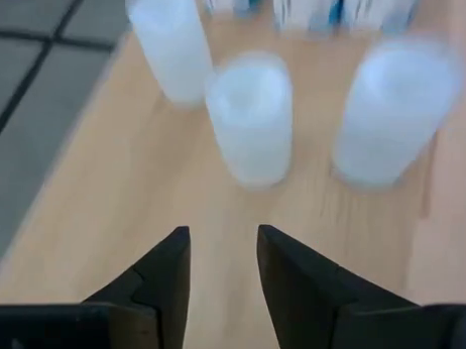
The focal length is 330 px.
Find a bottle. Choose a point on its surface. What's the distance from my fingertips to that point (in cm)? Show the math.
Where the fingertips would meet: pixel (223, 241), depth ≈ 11.0 cm
Bottle: pixel (165, 20), depth ≈ 15.1 cm
Forward = object depth - fingertip depth = 15.1 - 11.0 = 4.1 cm
Right of the fingertips ≈ -2.3 cm
Down from the fingertips ≈ -9.5 cm
Straight-line distance = √(forward² + right² + down²) = √(4.1² + (-2.3)² + (-9.5)²) = 10.6 cm
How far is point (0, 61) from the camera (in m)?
1.967
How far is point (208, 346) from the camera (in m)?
0.141
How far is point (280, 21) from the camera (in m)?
0.199
